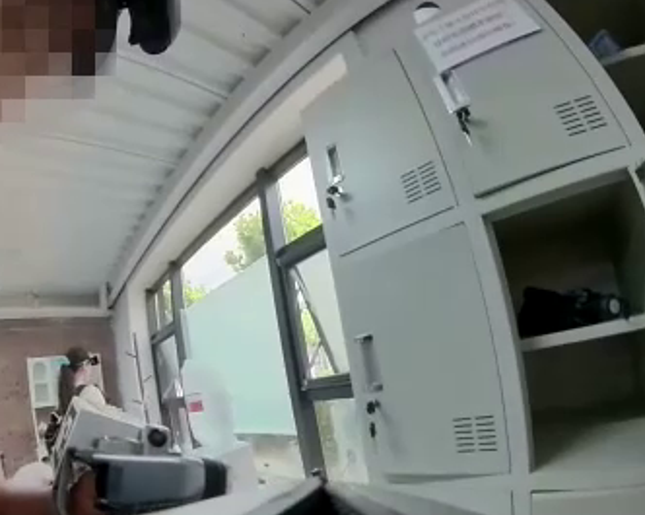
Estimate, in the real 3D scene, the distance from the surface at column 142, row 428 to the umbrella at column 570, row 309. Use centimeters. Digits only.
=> 65
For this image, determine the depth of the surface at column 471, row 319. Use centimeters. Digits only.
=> 43
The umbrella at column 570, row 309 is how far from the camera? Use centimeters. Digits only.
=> 43
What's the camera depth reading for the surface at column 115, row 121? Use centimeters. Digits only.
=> 171
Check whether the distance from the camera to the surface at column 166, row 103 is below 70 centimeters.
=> no
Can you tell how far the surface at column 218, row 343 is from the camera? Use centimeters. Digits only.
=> 246
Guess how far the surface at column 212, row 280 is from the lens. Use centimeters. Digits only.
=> 261
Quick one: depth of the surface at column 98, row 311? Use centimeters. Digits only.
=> 369
